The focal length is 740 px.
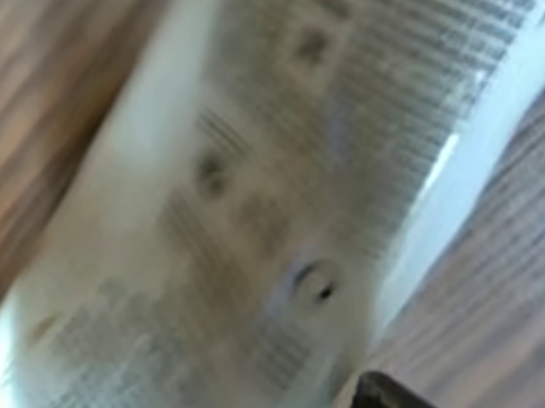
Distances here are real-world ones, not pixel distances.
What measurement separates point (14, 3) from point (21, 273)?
60 mm

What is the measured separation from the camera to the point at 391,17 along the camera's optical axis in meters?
0.117

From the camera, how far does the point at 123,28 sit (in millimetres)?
136

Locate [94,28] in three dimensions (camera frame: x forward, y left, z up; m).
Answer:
(0.136, 0.034, 0.034)

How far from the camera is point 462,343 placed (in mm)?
169

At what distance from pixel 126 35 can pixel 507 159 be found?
0.248 feet

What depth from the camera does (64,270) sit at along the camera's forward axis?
14.7 cm

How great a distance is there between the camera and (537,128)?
5.83 inches

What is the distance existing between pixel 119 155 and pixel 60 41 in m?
0.025

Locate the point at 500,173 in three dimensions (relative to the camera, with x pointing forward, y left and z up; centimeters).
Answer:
(15.2, -4.2, 0.6)

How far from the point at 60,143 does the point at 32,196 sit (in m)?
0.014

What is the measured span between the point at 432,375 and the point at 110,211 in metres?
0.079

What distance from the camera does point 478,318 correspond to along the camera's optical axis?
167 mm

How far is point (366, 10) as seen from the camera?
11.8 cm

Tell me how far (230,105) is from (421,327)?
2.66 inches

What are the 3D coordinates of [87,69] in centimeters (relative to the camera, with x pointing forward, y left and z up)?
(14.0, 3.6, 2.6)

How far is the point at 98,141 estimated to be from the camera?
0.474ft

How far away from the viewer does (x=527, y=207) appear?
0.155 metres
